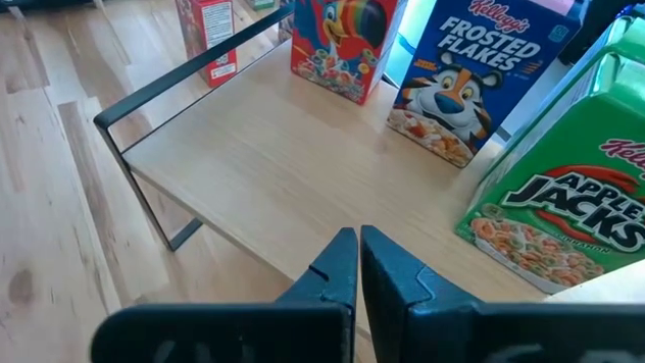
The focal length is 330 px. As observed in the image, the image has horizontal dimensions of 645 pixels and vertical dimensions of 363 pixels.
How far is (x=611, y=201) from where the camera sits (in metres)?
0.144

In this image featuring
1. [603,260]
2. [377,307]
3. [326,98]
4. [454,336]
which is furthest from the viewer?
[326,98]

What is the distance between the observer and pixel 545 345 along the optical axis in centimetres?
3.5

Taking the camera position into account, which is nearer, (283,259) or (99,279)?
(283,259)

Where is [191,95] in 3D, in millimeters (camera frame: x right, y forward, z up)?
(-181, 461, 119)

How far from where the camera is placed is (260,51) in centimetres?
53.9

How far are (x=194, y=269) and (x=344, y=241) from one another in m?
0.284

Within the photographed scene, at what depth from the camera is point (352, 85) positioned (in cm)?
26.7

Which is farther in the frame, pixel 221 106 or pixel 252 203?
pixel 221 106

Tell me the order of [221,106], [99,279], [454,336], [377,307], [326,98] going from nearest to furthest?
[454,336], [377,307], [221,106], [326,98], [99,279]

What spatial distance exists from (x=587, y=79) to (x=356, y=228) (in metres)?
0.140

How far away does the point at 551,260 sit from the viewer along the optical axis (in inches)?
7.28

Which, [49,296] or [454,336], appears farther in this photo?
[49,296]

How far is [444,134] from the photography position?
0.793 feet

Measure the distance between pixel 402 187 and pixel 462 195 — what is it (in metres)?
0.046

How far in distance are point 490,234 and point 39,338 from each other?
1.187 ft

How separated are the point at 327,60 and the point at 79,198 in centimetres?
29.8

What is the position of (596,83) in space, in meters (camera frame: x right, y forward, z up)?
(0.110, 0.130, 0.040)

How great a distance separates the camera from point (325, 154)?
24.5 cm

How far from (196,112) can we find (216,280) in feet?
0.552

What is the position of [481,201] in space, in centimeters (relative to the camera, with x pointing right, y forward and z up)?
(9.4, 19.4, -1.2)

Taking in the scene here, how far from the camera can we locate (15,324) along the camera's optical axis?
28.1 cm

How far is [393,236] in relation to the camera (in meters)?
0.215
